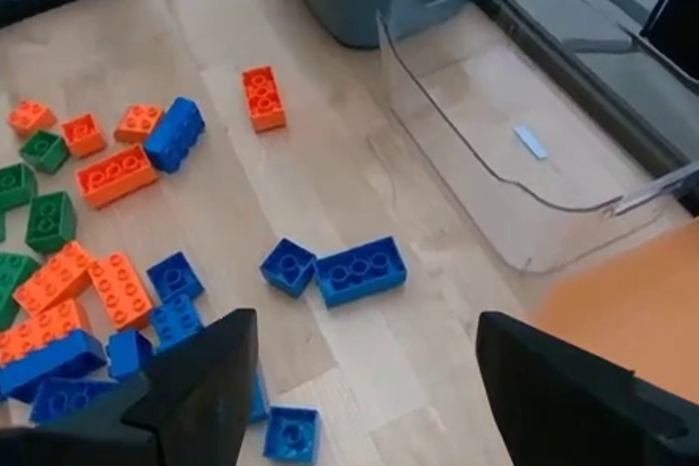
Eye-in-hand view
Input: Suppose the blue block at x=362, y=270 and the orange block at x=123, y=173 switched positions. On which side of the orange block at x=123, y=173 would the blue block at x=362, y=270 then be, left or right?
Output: left
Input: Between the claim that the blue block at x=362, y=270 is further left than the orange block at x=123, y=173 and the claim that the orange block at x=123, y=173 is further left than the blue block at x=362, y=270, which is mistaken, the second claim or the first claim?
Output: the first claim
